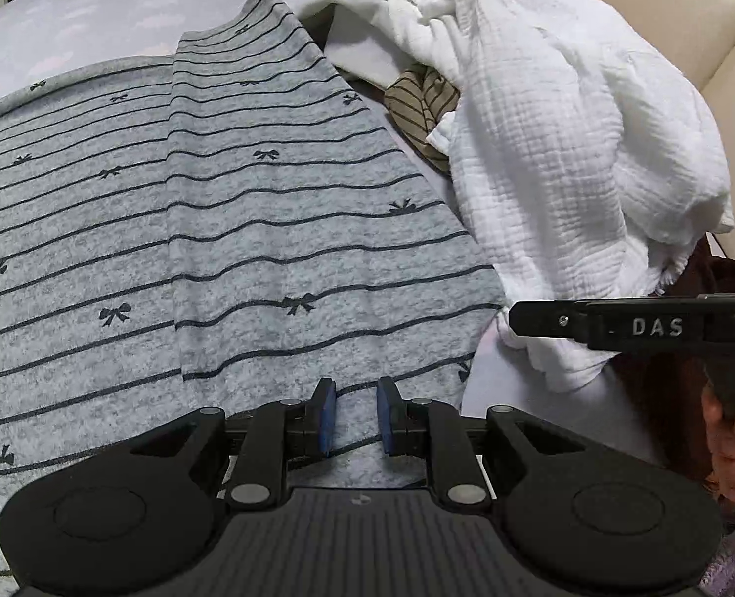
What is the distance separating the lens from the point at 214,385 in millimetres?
154

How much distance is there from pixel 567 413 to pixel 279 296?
0.192 meters

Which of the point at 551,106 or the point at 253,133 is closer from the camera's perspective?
the point at 551,106

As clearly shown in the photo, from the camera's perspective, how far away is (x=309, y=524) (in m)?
0.051

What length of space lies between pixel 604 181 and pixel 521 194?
0.056 metres

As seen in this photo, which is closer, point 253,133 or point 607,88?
point 607,88

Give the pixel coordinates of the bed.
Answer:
(76, 22)

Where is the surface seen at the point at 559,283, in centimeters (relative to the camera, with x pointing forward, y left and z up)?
(21.4, -12.3, 0.9)

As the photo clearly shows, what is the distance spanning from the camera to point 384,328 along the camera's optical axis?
19.2 cm

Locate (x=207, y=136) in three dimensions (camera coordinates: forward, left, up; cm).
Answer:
(23.9, 11.9, 12.1)

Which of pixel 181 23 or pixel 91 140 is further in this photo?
pixel 181 23

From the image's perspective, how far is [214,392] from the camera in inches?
6.00

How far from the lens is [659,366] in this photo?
0.221 m

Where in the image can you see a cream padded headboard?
[678,13]

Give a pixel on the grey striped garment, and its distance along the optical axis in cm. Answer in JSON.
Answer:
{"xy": [239, 244], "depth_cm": 19.7}

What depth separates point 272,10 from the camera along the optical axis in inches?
11.82

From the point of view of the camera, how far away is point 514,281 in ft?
0.737

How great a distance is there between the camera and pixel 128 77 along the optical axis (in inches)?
10.21

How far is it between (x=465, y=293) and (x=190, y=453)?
176 millimetres

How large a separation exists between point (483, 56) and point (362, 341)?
7.67 inches
